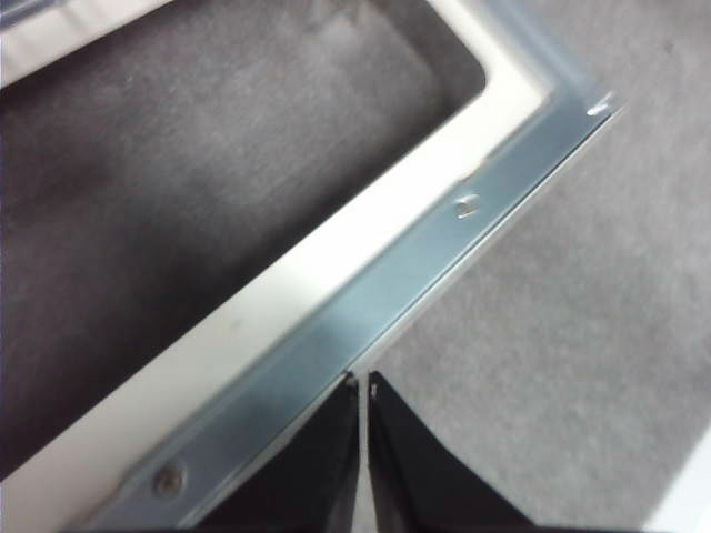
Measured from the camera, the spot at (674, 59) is 28.1 cm away.
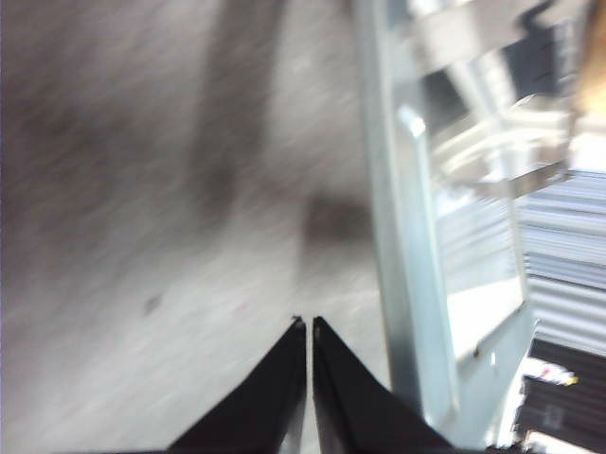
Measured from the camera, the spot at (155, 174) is 12.7 cm away.
